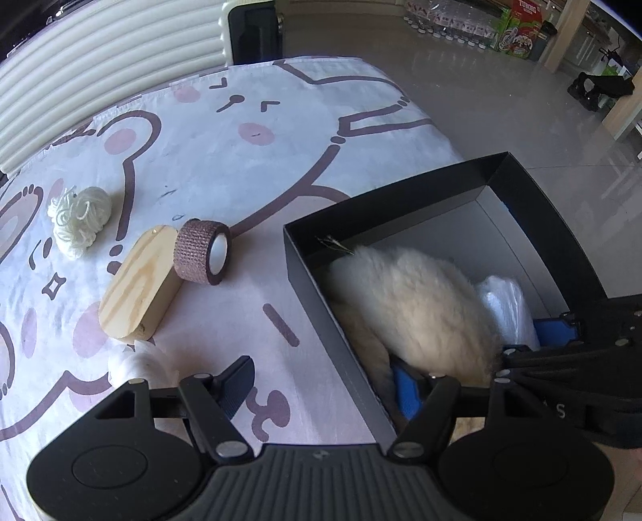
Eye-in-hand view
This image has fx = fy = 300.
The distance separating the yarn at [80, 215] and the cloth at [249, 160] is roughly 16.2 cm.
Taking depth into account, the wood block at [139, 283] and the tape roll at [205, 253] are 6.0 cm apart.
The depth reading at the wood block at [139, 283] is 18.3 cm.
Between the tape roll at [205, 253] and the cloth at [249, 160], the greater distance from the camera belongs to the cloth.
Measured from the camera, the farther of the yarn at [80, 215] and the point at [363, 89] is the point at [363, 89].
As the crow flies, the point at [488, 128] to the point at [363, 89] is 47.8 cm.
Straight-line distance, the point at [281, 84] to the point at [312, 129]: 10.3 cm.
